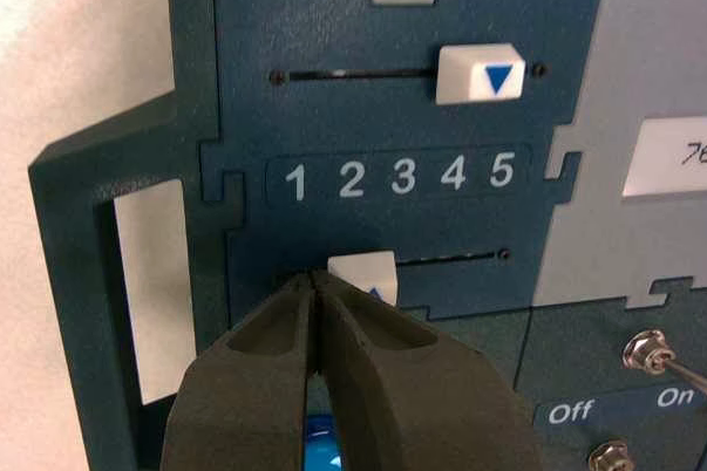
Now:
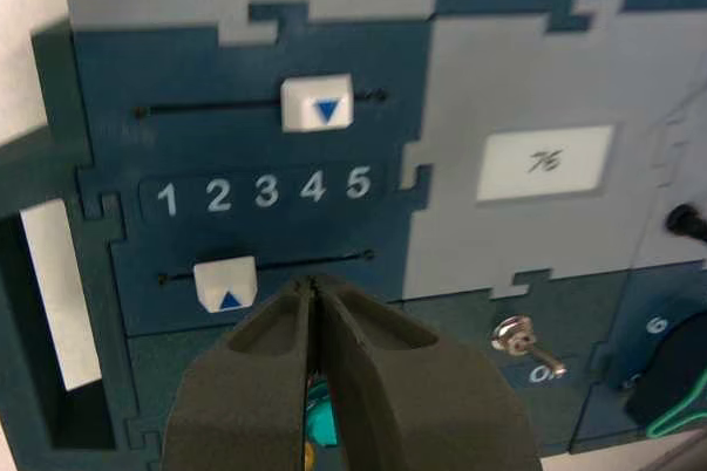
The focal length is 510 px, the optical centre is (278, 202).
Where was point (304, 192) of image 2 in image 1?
[444, 179]
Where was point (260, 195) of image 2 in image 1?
[397, 180]
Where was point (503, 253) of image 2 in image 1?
[644, 257]
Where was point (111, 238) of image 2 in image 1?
[229, 225]
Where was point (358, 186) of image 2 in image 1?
[501, 174]
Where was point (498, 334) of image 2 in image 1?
[632, 349]
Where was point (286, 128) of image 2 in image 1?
[441, 100]
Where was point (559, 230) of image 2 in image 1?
out of view
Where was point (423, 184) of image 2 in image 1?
[570, 174]
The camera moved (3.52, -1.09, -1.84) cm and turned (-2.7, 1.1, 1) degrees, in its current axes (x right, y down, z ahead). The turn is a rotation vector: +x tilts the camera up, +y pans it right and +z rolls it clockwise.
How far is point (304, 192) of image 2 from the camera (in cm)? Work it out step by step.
In image 1: (444, 179)
Lens distortion: small
Without the rotation = (444, 179) rotated by (2.7, -1.1, -1) degrees = (433, 152)
Parallax in x = 433 - 304 = 129 px
Pixels from centre = 433 - 278 = 155 px
Depth = (focal length × move right - pixels from centre × move ahead) / parallax = (510 × 3.52 - 155 × (-1.84)) / 129 = (1795.2 - (-285.2)) / 129 = 2080.4 / 129 = 16.1 cm
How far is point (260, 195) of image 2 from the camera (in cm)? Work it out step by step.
In image 1: (397, 180)
Lens distortion: small
Without the rotation = (397, 180) rotated by (2.7, -1.1, -1) degrees = (386, 154)
Parallax in x = 386 - 260 = 126 px
Pixels from centre = 386 - 278 = 108 px
Depth = (focal length × move right - pixels from centre × move ahead) / parallax = (510 × 3.52 - 108 × (-1.84)) / 126 = (1795.2 - (-198.72)) / 126 = 1993.92 / 126 = 15.8 cm
